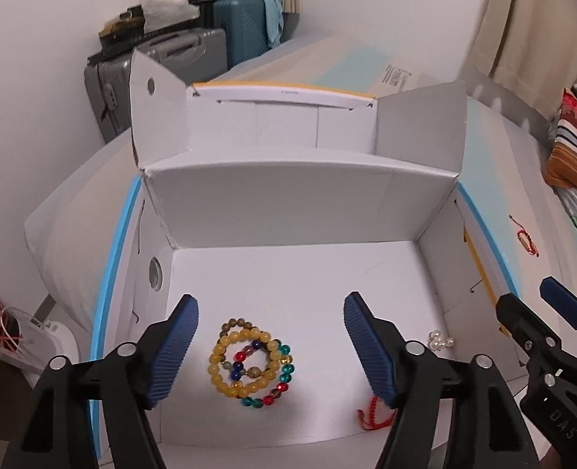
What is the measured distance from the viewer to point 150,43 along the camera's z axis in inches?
20.11

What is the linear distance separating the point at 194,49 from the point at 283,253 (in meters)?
0.71

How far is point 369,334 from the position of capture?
8.6 centimetres

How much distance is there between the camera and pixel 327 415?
198 millimetres

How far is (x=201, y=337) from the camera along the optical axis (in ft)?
0.76

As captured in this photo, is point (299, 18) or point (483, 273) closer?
point (483, 273)

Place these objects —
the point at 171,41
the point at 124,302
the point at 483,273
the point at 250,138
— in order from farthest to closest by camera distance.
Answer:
the point at 171,41 > the point at 250,138 > the point at 483,273 > the point at 124,302

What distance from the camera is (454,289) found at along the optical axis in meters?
0.26

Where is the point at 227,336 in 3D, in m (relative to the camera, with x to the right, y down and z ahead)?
(-0.057, 0.097, 0.228)

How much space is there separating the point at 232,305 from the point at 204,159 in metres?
0.15

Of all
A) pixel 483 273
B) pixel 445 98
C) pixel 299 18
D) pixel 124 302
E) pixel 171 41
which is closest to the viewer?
pixel 124 302

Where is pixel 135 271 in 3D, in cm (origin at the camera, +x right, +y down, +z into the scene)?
(-11.9, 2.9, 17.5)

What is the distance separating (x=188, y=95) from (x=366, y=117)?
0.32 m

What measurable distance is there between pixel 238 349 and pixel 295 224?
141mm

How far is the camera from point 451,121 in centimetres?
24.8

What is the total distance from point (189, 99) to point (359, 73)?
677 mm

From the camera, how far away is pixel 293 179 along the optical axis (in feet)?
0.75

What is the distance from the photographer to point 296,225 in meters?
0.28

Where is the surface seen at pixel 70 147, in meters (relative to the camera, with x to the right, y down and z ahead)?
(-0.696, -0.286, 0.576)

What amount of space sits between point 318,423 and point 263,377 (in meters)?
0.07

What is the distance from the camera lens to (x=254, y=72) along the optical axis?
0.61 metres

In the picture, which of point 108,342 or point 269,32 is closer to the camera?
point 108,342

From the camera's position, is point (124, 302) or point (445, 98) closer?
point (124, 302)
